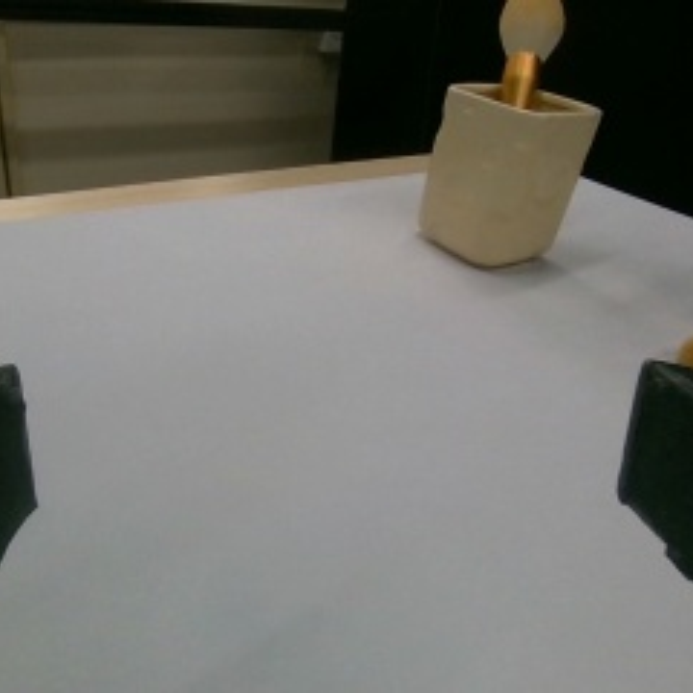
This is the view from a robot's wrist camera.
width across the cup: 97 millimeters
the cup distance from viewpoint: 403 millimeters
